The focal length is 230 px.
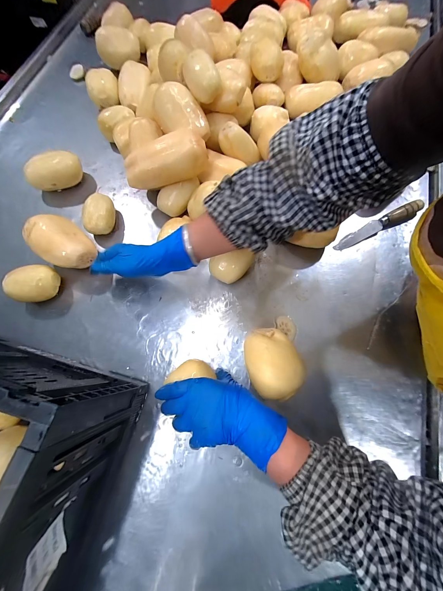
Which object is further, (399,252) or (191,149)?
(399,252)

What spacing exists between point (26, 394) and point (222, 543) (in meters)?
0.349

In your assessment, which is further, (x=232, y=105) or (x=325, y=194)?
(x=232, y=105)

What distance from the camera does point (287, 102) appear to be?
52.2 centimetres

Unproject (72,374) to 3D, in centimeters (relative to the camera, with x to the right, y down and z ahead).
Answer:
(-22.6, 12.0, 35.9)

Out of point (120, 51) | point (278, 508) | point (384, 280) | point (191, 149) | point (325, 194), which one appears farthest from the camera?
point (120, 51)

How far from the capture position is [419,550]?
0.641ft

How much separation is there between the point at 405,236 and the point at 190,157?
46.9 cm

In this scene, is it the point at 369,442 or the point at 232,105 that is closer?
the point at 369,442

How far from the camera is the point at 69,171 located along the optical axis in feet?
1.645

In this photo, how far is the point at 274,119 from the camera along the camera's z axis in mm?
508

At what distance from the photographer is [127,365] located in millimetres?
412

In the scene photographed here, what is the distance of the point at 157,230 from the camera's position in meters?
0.500

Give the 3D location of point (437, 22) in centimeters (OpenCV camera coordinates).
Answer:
(66.3, -83.9, 65.0)

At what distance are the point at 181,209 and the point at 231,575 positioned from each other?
1.973 feet

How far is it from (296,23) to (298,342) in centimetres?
84.2

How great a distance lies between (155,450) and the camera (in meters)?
0.376

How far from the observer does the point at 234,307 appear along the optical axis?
0.432 meters

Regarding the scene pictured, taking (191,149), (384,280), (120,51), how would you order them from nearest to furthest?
(191,149)
(384,280)
(120,51)

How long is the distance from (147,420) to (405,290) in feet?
1.740

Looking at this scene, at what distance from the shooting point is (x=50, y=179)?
0.495 meters

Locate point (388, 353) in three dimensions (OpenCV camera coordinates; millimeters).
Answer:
(300, 103, 400)

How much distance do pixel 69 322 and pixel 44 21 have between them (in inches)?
67.59
